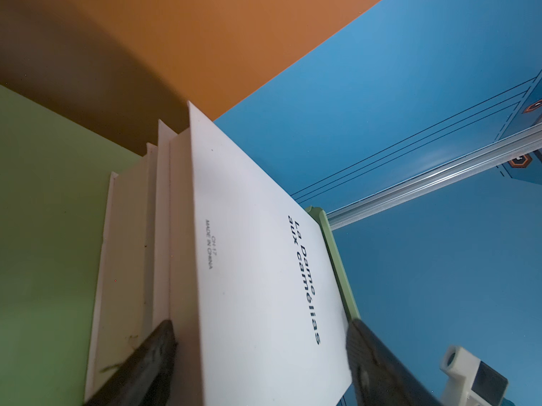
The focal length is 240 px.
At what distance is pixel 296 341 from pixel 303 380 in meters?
0.02

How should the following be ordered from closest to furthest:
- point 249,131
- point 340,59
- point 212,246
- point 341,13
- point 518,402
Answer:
1. point 212,246
2. point 341,13
3. point 340,59
4. point 249,131
5. point 518,402

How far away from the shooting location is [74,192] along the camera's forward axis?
0.477ft

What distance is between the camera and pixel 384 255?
0.73 m

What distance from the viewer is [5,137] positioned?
12.4 centimetres

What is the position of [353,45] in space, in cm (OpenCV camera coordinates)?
(8.9, -16.1, 26.2)

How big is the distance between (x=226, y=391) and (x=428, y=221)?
2.485 ft

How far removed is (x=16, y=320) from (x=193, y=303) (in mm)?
85

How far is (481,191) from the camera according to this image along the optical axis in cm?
65.3

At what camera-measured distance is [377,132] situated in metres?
0.44

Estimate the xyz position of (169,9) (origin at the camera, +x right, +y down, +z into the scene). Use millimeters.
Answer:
(-81, -144, 184)

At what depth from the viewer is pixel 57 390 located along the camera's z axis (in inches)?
4.30

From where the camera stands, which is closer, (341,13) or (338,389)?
(338,389)

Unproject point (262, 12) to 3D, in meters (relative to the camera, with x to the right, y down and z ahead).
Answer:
(-0.008, -0.156, 0.206)

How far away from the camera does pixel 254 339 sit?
11.7 centimetres

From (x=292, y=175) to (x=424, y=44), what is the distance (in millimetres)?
281

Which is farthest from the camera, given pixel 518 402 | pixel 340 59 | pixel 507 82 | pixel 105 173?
pixel 518 402

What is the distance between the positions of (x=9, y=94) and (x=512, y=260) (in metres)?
0.89

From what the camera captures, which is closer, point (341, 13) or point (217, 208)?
point (217, 208)

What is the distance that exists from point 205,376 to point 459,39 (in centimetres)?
41.0

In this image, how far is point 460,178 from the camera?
675mm

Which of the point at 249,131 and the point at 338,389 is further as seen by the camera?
the point at 249,131

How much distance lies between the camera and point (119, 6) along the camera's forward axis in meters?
0.17
